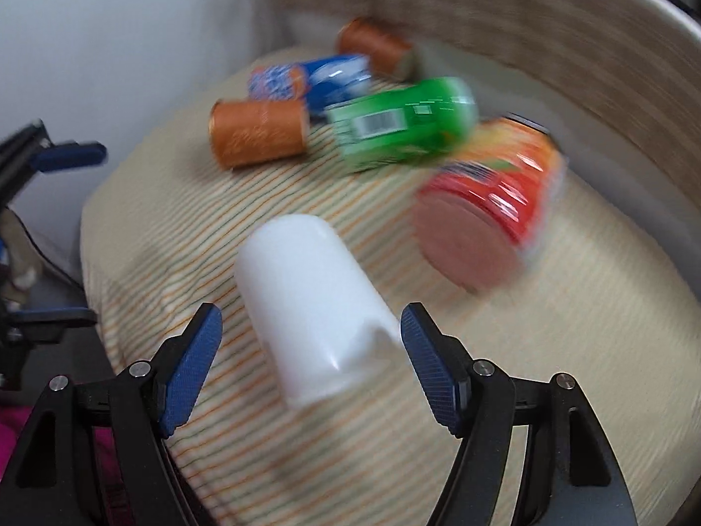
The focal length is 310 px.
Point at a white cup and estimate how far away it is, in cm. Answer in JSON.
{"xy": [313, 304], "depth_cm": 13.9}
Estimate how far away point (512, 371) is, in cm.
14.9
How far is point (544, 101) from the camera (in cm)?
20.7
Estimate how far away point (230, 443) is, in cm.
16.6
